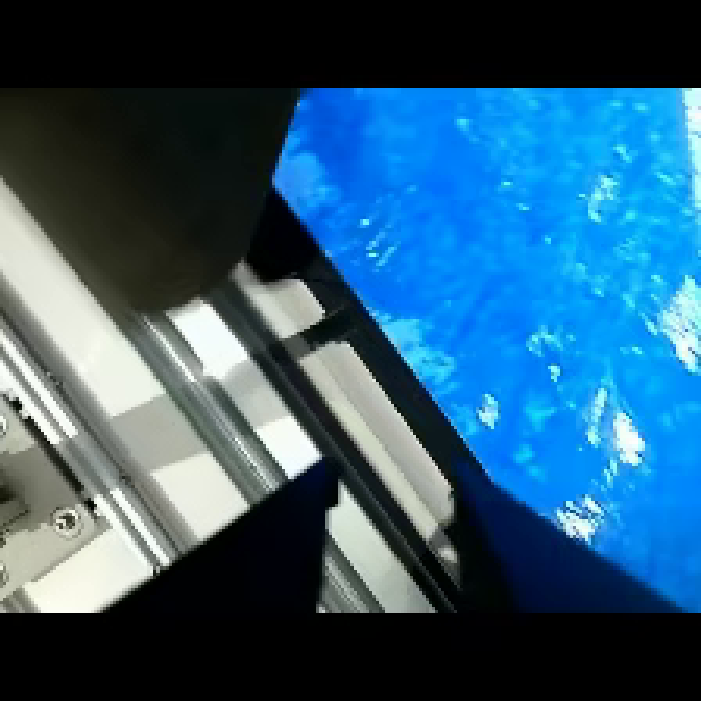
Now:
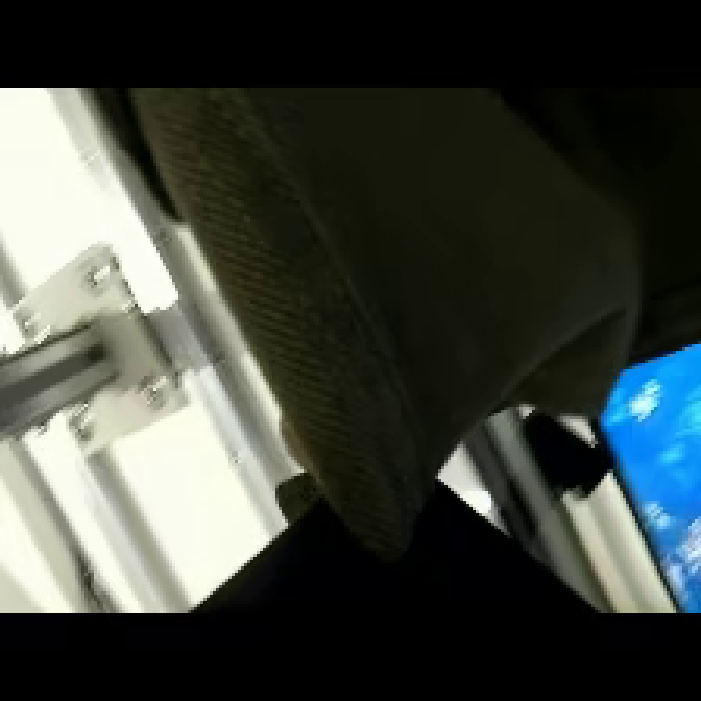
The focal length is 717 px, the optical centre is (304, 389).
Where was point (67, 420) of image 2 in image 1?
out of view
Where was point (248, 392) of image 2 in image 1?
[165, 506]
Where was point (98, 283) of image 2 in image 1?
[7, 421]
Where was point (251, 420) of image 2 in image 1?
[170, 534]
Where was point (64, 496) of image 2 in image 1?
out of view
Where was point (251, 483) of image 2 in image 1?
hidden
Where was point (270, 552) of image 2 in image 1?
on the gripper
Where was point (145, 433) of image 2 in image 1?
[62, 568]
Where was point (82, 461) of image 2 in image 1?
out of view
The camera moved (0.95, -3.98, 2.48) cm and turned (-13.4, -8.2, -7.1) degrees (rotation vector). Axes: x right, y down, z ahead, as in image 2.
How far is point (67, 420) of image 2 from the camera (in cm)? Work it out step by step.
In image 1: out of view, so can't triangulate
Estimated depth ≈ 45.8 cm
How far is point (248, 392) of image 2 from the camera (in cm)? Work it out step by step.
In image 1: (165, 506)
Lens distortion: small
Without the rotation = (165, 506) rotated by (13.4, 8.2, 7.1) degrees = (267, 325)
Disparity in y = 325 - 392 = -67 px
Pixels from centre = 325 - 389 = -64 px
Depth = (focal length × move down - pixels from centre × move ahead) / disparity = (717 × (-3.98) - (-64) × 2.48) / (-67) = (-2853.66 - (-158.72)) / (-67) = -2694.94 / (-67) = 40.2 cm
